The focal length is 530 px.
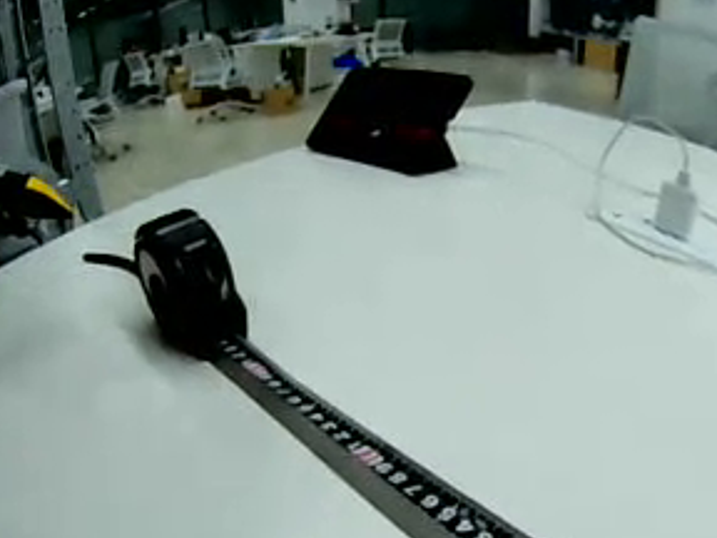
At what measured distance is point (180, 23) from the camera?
545.4 centimetres

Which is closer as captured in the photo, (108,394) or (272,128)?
(108,394)

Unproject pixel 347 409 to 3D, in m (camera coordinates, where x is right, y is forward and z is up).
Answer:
(-0.006, 0.279, -0.076)

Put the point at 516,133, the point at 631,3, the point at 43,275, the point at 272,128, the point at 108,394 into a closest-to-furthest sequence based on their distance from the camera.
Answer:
the point at 108,394 < the point at 43,275 < the point at 516,133 < the point at 272,128 < the point at 631,3

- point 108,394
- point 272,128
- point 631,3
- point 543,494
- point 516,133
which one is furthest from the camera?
point 631,3

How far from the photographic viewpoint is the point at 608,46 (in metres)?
4.59

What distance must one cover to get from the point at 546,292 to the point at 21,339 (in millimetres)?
428

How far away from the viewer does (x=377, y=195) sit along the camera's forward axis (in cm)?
54.8

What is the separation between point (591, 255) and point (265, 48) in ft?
13.77

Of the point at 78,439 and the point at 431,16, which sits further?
the point at 431,16

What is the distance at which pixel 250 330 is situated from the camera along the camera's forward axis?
34.9 centimetres

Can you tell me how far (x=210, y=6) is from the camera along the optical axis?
216.29 inches

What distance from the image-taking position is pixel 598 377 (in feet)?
0.96

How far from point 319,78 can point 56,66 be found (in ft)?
12.05

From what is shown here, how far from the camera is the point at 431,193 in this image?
54.8 centimetres

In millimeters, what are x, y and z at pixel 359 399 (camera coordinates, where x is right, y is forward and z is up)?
(0, 285, -72)

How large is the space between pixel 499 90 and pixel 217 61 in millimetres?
2342

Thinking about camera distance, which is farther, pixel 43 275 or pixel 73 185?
pixel 73 185

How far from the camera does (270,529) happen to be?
0.699 feet

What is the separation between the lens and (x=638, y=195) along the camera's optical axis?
0.56 metres

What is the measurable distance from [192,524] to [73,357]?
0.604ft

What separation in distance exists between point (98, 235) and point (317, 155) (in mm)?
295

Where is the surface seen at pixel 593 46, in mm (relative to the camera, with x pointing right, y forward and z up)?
(2367, 4793, 2447)
